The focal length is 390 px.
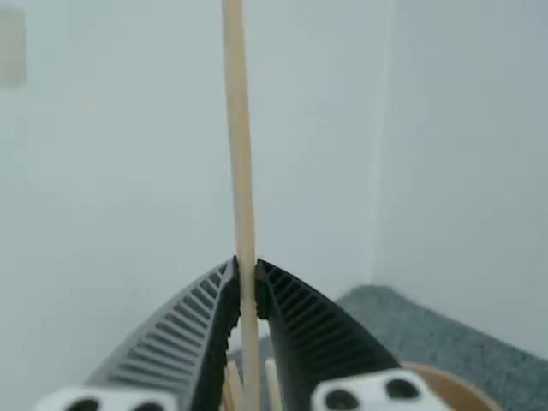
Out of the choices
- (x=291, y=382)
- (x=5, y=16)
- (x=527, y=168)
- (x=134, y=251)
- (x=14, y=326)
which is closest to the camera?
(x=291, y=382)

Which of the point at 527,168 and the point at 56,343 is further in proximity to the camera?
the point at 527,168

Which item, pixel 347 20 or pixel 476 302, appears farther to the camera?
pixel 476 302

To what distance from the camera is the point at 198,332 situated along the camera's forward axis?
9.2cm

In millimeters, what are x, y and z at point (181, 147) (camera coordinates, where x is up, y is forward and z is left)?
(59, 386, 91)

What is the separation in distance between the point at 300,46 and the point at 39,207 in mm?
327

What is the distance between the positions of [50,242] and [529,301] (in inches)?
22.34

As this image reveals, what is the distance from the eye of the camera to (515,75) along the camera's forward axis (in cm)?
47.7

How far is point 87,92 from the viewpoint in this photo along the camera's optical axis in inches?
12.48

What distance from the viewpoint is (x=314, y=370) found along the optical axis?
0.082m

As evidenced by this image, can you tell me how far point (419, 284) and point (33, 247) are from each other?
0.542 m

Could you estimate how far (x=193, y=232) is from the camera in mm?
420

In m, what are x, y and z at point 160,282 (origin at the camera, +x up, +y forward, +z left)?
(-0.079, 0.405, 0.117)

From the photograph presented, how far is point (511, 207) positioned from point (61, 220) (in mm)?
522

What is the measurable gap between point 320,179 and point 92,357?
1.144 feet

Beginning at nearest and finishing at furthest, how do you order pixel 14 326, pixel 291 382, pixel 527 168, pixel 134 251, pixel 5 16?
pixel 291 382 → pixel 5 16 → pixel 14 326 → pixel 134 251 → pixel 527 168

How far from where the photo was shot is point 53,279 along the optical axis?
333 millimetres

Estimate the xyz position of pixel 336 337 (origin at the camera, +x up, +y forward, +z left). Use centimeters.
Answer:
(-3.1, 9.1, -1.5)

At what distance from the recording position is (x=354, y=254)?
65.0 cm

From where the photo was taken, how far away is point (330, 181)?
1.837ft

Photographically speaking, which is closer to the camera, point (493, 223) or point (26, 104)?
point (26, 104)

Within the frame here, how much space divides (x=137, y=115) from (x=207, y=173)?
0.096 metres

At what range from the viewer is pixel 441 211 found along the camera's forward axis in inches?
22.75
